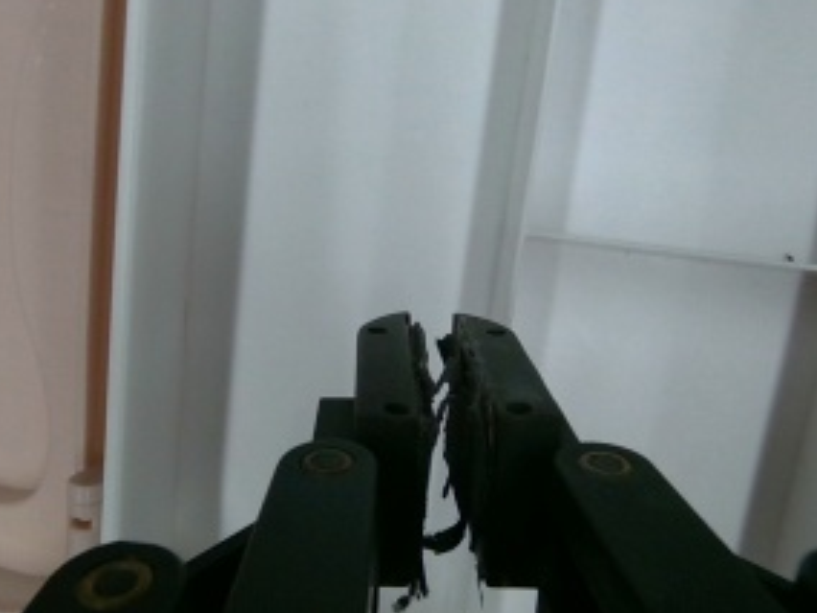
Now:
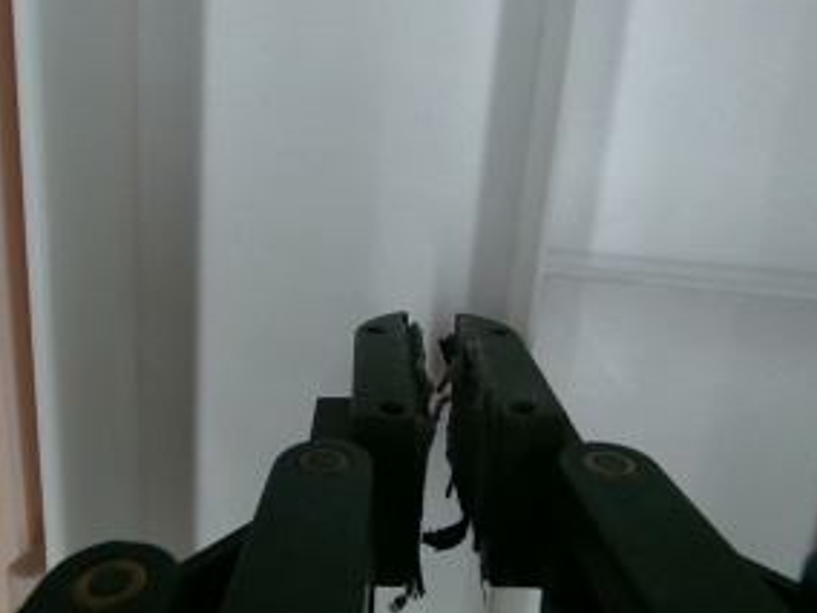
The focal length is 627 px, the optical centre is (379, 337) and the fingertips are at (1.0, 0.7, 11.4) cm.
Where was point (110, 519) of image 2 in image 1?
[153, 470]
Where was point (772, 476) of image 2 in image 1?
[717, 428]
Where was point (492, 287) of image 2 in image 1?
[483, 267]
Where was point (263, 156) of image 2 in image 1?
[300, 148]
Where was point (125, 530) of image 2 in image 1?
[161, 484]
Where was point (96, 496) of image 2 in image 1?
[145, 452]
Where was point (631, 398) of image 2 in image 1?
[599, 357]
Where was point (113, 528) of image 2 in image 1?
[154, 479]
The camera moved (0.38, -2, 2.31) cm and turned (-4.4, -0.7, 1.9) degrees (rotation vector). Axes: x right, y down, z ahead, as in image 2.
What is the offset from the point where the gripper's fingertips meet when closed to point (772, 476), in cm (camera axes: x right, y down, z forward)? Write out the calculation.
Match in image 1: (717, 428)
Lens distortion: small
Corrected for the turn = (717, 428) rotated by (4.4, 0.7, -1.9) degrees = (726, 368)
Shift in y = 368 - 476 = -108 px
Pixels from centre = 368 - 337 = 31 px
Depth = (focal length * move down - pixels from centre * move ahead) / shift = (627 * (-2) - 31 * 2.31) / (-108) = (-1254 - 71.61) / (-108) = -1325.61 / (-108) = 12.3 cm
Right of the camera = (x - centre x) * depth / focal length = (772 - 379) * 12.3 / 627 = 7.7 cm
Down from the camera = (y - centre y) * depth / focal length = (476 - 337) * 12.3 / 627 = 2.7 cm
Offset = (right, down, depth) - fingertips = (7.7, 2.7, 12.3) - (1.0, 0.7, 11.4) = (6.7, 2.0, 0.9) cm
Would closing now pinch that exact spot? no
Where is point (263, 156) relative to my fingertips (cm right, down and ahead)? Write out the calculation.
Match in image 1: (300, 148)
Lens distortion: small
Corrected for the turn = (300, 148) rotated by (4.4, 0.7, -1.9) degrees = (299, 97)
Shift in y = 97 - 156 = -59 px
Pixels from centre = 97 - 337 = -240 px
Depth = (focal length * move down - pixels from centre * move ahead) / shift = (627 * (-2) - (-240) * 2.31) / (-59) = (-1254 - (-554.4)) / (-59) = -699.6 / (-59) = 11.9 cm
Right of the camera = (x - centre x) * depth / focal length = (263 - 379) * 11.9 / 627 = -2.2 cm
Down from the camera = (y - centre y) * depth / focal length = (156 - 337) * 11.9 / 627 = -3.4 cm
Offset = (right, down, depth) - fingertips = (-2.2, -3.4, 11.9) - (1.0, 0.7, 11.4) = (-3.2, -4.1, 0.5) cm
Would closing now pinch that exact spot? no
